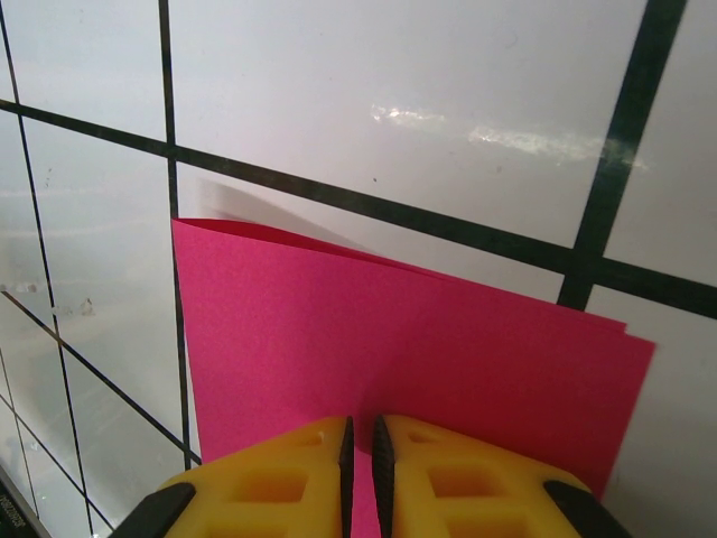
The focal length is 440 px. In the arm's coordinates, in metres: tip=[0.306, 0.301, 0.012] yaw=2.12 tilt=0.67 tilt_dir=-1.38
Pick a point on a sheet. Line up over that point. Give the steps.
Sheet: at (381, 348)
Spot straight below the gripper: (369, 435)
Error right in the picture ≈ 0.004 m
Error up in the picture ≈ 0.021 m
Picture right, in the arm's axes = (cos(yaw), sin(yaw)) = (cos(2.12), sin(2.12)) = (-0.522, 0.853)
Picture up, in the arm's axes = (-sin(yaw), cos(yaw)) = (-0.853, -0.522)
Move = error right * picture right + error up * picture up = 0.004 * (-0.522, 0.853) + 0.021 * (-0.853, -0.522) = (-0.020, -0.008) m
Goal = tip + move = (0.306, 0.301) + (-0.020, -0.008) = (0.286, 0.293) m
Distance to move = sqrt((-0.020)^2 + (-0.008)^2) = 0.022 m
Already lined up (within 0.02 m)? 0.022 >= 0.02, so no
